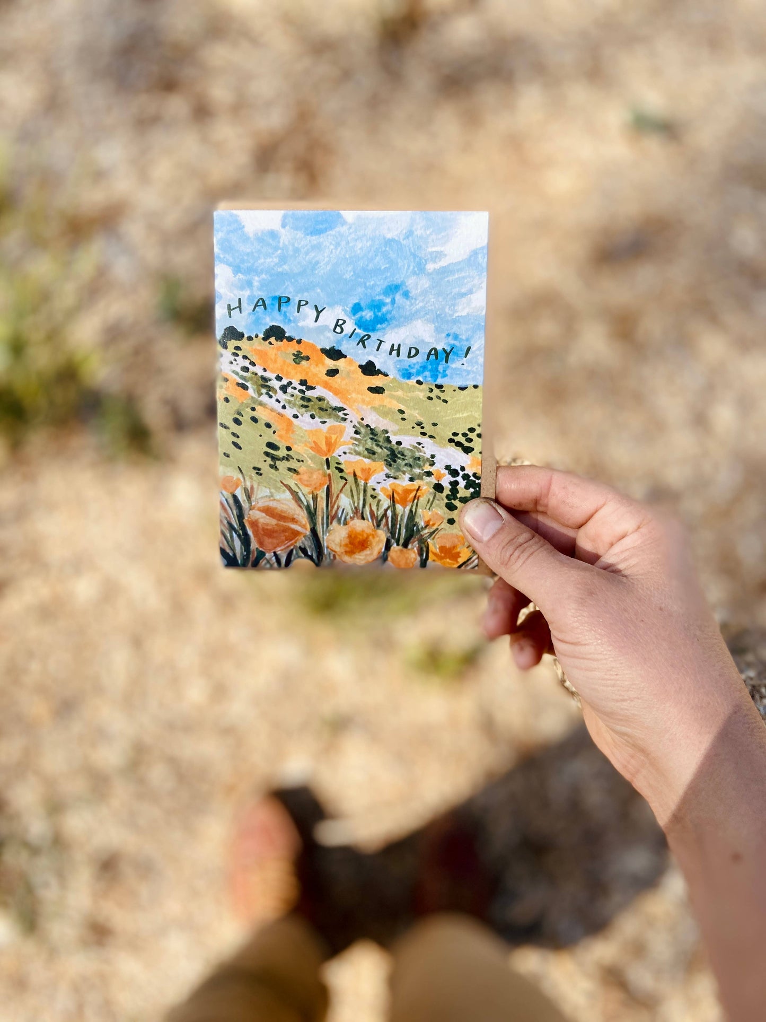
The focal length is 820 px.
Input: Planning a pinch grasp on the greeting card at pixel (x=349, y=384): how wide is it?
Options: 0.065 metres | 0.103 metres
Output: 0.103 metres
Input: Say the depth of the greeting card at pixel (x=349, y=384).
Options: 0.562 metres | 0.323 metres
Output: 0.323 metres
